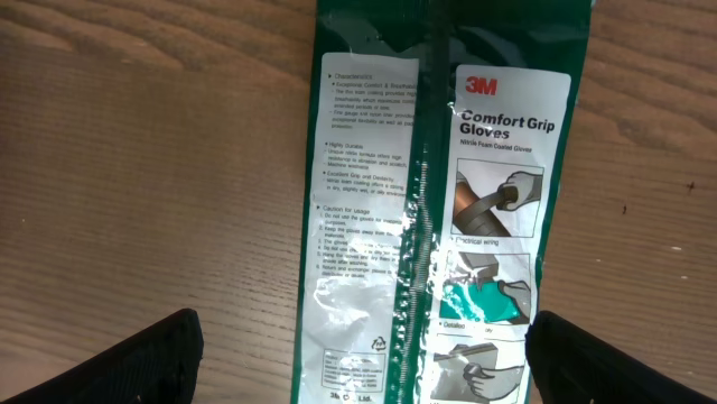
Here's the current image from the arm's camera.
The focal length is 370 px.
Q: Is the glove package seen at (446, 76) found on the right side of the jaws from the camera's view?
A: Yes.
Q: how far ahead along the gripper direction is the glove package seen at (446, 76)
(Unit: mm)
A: 118
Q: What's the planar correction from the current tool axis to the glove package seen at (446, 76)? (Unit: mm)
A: right 43 / up 49
